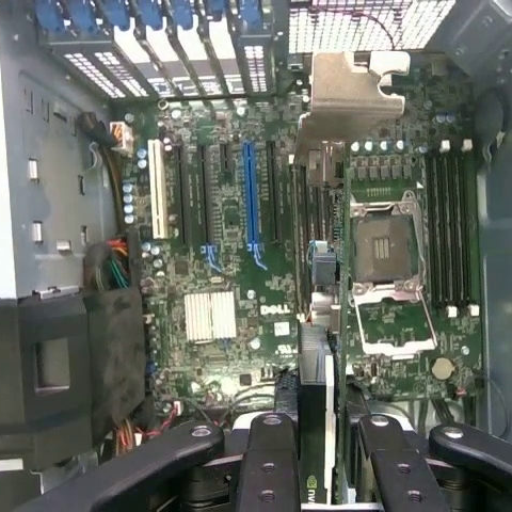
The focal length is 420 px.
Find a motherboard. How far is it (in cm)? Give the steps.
Position in the image: (234, 223)
Endpoints: (139, 241), (476, 224)
Span in pixels = sqrt((476 - 139)^2 + (241 - 224)^2) = 337 px
Actual span ≈ 30.7 cm
Distance = focal length * actual span / span in pixels = 420 * 30.7 / 337 = 38.3 cm
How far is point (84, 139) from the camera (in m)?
0.327
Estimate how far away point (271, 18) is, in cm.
26.9
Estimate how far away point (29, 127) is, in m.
0.256
